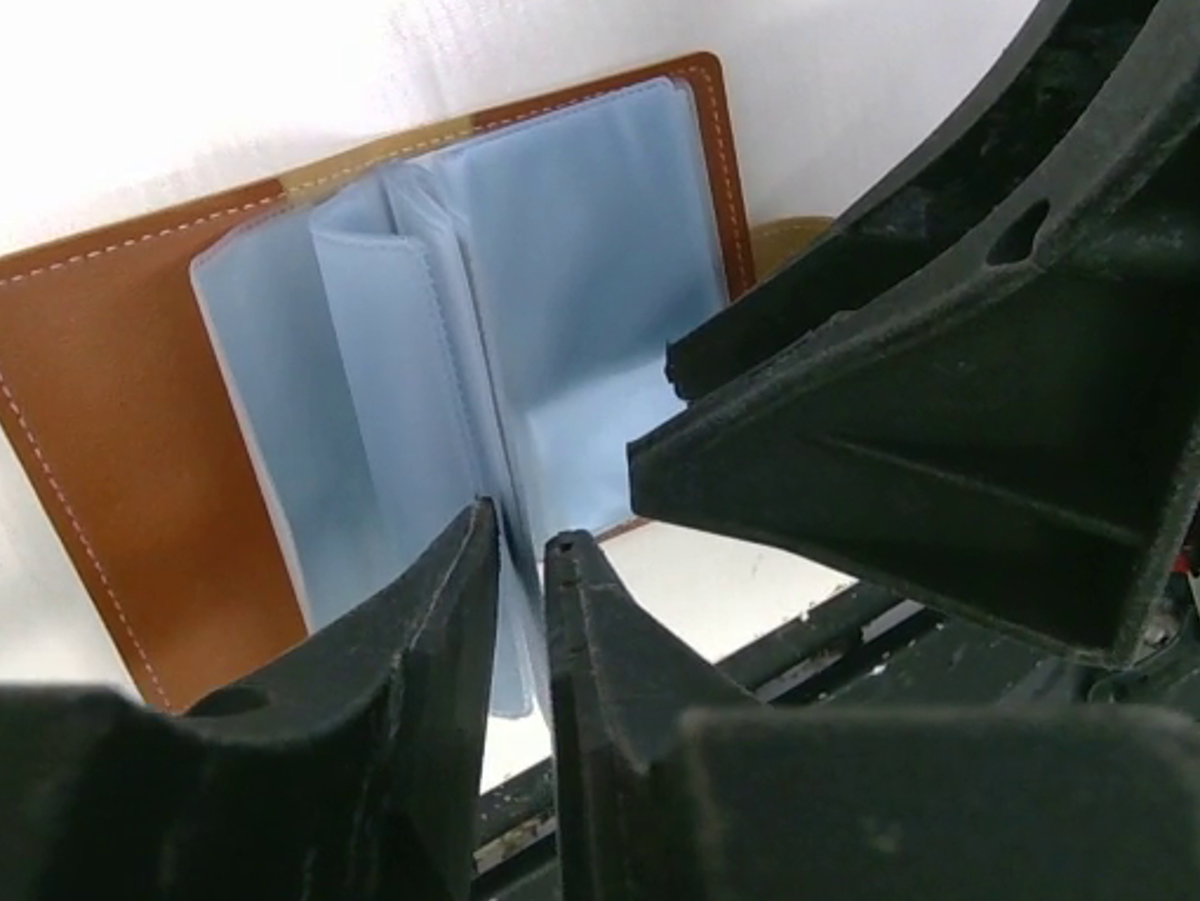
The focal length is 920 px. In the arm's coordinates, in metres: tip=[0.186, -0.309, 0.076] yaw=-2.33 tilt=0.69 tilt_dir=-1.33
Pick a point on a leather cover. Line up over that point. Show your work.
Leather cover: at (81, 332)
Spot straight below the gripper: (431, 460)
Offset right in the image ≈ -0.062 m
Offset up in the image ≈ 0.029 m
Image right, in the arm's axes = (cos(yaw), sin(yaw)) = (cos(-2.33), sin(-2.33)) = (-0.688, -0.725)
Image up, in the arm's axes = (-sin(yaw), cos(yaw)) = (0.725, -0.688)
Move = offset right × image right + offset up × image up = -0.062 × (-0.688, -0.725) + 0.029 × (0.725, -0.688) = (0.064, 0.025) m
Target = tip + move = (0.186, -0.309) + (0.064, 0.025) = (0.250, -0.284) m
Length of the move = √(0.064² + 0.025²) = 0.069 m
Lined up before moving (within 0.02 m)? 0.069 ≥ 0.02, so no
